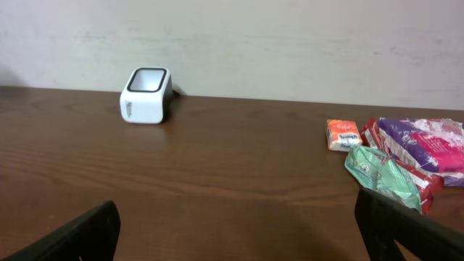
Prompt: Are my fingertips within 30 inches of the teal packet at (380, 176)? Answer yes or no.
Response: Yes

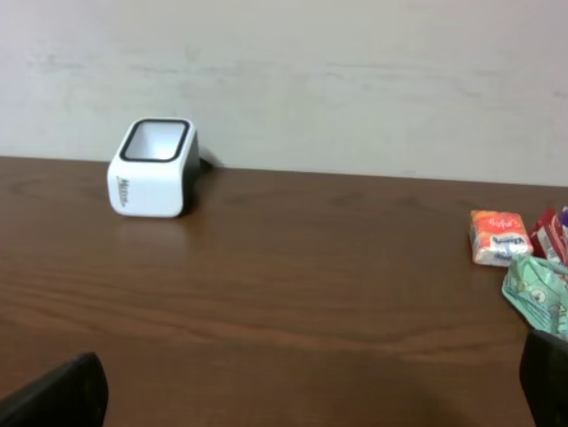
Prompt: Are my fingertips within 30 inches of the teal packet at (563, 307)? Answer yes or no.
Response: Yes

